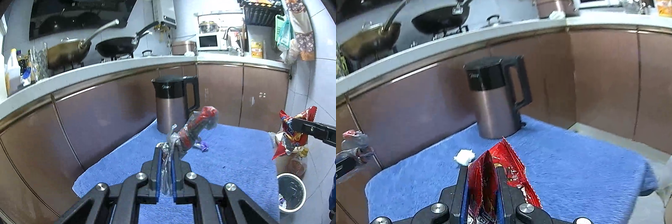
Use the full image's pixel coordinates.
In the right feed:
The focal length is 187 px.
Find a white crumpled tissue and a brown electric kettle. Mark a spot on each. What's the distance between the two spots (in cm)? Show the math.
White crumpled tissue: pixel (464, 157), depth ≈ 50.3 cm
Brown electric kettle: pixel (497, 100), depth ≈ 54.9 cm
Difference across the image ≈ 18.6 cm
Depth difference = 54.9 - 50.3 = 4.6 cm
Total distance = √(difference across the image² + depth difference²) = √(18.6² + 4.6²) = 19.2 cm
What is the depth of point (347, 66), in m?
0.738
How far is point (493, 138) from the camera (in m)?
0.601
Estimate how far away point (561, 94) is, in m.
1.043
